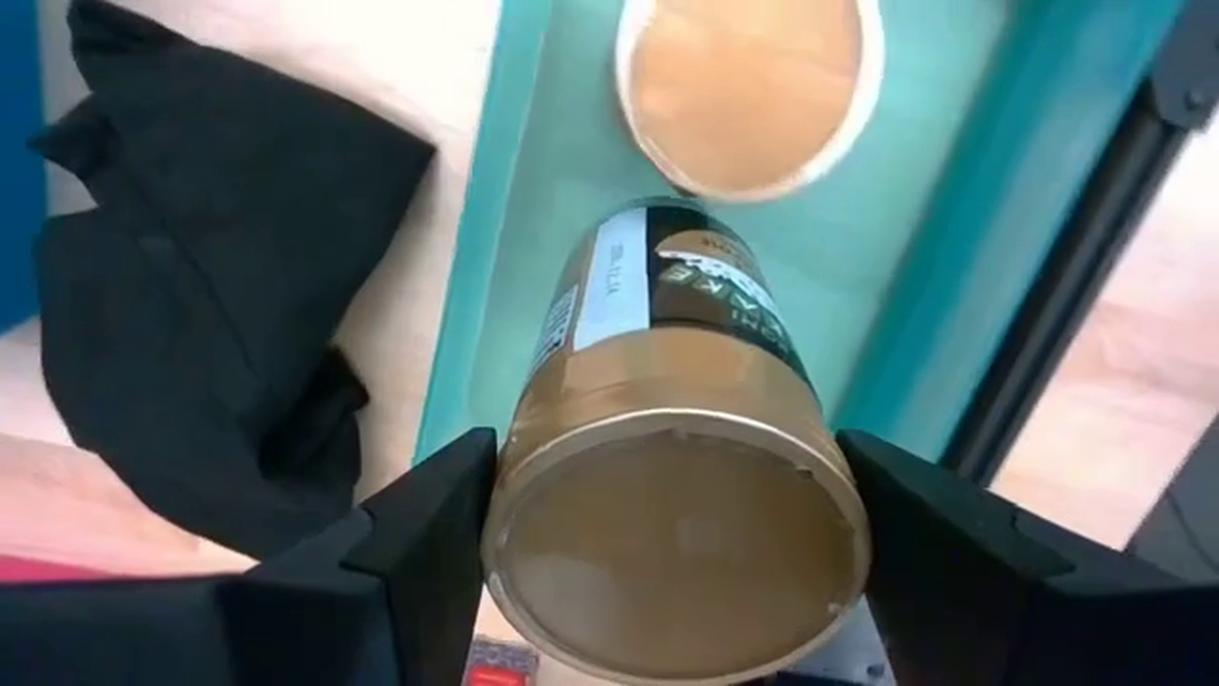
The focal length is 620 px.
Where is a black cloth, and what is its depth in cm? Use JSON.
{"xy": [252, 180], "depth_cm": 19.4}
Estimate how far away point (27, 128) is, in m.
0.221
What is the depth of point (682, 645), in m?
0.098
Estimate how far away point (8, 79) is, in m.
0.209
